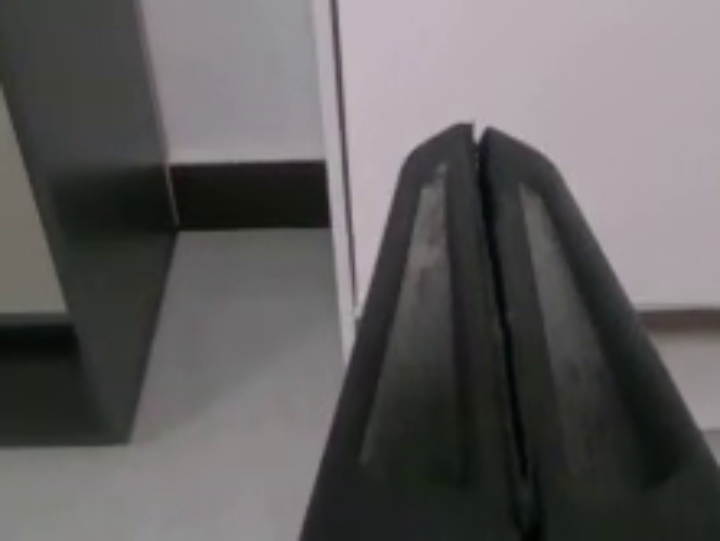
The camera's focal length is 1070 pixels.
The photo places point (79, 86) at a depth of 69cm.
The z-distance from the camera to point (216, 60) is 86cm.
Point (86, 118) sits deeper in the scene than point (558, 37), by 16cm.
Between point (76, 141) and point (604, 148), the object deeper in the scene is point (76, 141).
